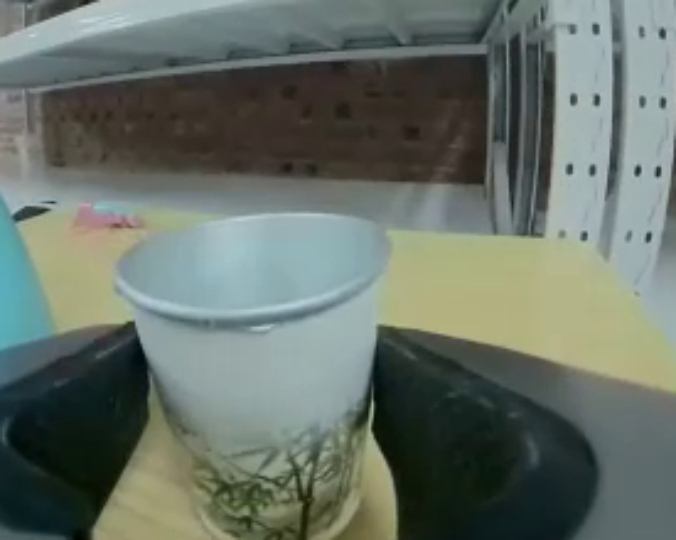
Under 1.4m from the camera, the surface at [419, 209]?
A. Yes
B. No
A. Yes
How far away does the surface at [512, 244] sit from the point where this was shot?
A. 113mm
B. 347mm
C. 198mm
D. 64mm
B. 347mm
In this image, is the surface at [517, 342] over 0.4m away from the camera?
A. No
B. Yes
A. No
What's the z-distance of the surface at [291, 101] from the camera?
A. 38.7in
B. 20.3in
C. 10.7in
A. 38.7in
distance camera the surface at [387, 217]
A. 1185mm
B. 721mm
B. 721mm
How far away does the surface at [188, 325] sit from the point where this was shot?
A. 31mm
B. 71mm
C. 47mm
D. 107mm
B. 71mm
